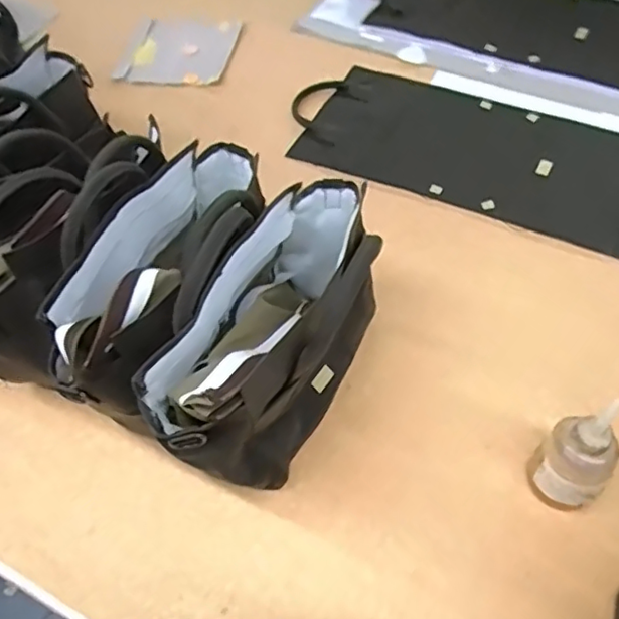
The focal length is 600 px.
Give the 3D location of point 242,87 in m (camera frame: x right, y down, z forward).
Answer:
(-0.105, -0.351, 0.965)

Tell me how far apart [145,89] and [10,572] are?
0.77 m

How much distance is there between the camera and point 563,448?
1.655 ft

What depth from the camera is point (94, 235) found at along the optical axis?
0.54 meters

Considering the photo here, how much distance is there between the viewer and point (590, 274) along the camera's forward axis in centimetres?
70.0

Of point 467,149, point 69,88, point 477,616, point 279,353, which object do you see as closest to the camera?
point 279,353

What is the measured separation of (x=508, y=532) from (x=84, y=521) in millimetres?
410

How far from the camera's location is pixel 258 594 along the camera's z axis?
55.0cm

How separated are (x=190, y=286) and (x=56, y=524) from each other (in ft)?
1.01

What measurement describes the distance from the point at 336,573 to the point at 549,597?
0.625 feet

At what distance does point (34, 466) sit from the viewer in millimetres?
639

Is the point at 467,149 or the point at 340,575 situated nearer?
the point at 340,575

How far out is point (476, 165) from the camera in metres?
0.82

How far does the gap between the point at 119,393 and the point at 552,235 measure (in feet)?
1.79

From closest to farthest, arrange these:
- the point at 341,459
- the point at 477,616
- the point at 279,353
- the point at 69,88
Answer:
the point at 279,353 → the point at 477,616 → the point at 341,459 → the point at 69,88

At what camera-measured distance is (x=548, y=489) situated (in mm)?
535

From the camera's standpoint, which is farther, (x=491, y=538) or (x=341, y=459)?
(x=341, y=459)

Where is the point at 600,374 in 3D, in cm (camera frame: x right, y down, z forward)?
(30.7, 6.9, 61.7)

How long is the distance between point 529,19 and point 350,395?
28.96 inches

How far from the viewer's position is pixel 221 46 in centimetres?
102.4

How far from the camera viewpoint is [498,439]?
59.3 cm

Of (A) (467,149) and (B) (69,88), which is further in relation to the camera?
(A) (467,149)

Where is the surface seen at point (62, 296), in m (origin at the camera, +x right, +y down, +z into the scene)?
(-0.203, -0.011, 0.510)
